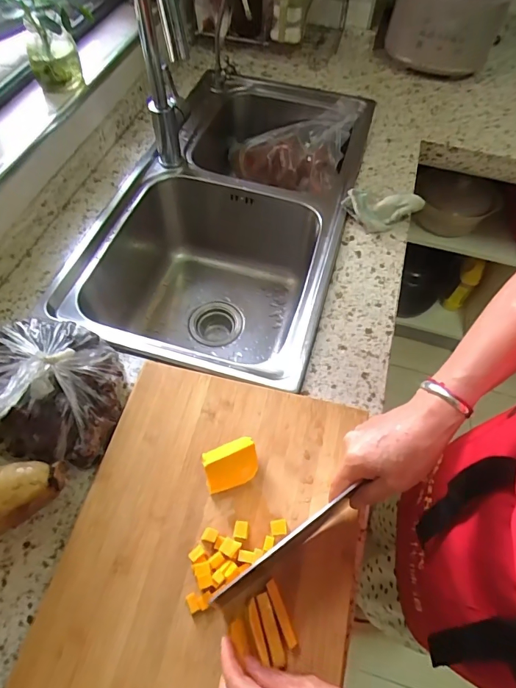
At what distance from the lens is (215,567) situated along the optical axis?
0.410 m

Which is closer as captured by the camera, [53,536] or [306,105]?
[53,536]

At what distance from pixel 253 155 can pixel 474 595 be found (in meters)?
0.907

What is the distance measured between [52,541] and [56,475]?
0.073 m

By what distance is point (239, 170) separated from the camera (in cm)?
99.1

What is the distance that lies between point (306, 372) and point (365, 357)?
9.1cm

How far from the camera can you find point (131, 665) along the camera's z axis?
1.227 ft

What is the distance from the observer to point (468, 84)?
0.983m

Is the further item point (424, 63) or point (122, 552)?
point (424, 63)

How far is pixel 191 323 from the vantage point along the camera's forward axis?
84.5cm

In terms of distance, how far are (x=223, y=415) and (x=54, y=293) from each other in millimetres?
331

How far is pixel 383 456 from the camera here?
36.3 cm

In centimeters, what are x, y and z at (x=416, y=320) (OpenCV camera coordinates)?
(54.5, -8.2, 141.9)

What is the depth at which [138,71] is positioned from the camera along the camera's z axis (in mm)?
825

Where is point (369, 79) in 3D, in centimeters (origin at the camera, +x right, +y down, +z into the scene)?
(26.4, -62.9, 97.9)

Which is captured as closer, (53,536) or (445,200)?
(53,536)

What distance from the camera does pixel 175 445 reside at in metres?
0.484

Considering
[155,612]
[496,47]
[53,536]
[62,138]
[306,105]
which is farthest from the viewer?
[496,47]

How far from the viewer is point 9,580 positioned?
429 mm

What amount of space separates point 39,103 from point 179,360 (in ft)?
1.771

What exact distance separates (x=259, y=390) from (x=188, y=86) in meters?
0.781

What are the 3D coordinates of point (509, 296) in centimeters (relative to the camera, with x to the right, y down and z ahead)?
(21.5, -4.0, 35.2)

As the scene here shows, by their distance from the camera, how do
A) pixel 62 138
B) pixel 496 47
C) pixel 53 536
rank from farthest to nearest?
pixel 496 47, pixel 62 138, pixel 53 536
